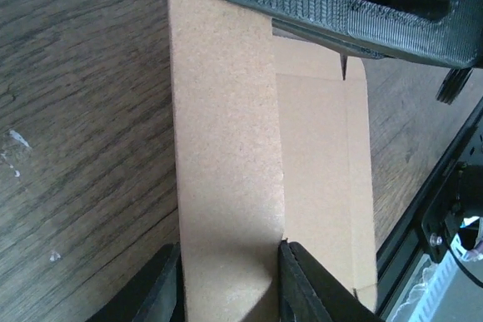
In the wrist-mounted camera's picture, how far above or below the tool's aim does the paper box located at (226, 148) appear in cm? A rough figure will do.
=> 3 centimetres up
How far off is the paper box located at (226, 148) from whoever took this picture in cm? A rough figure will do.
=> About 9 centimetres
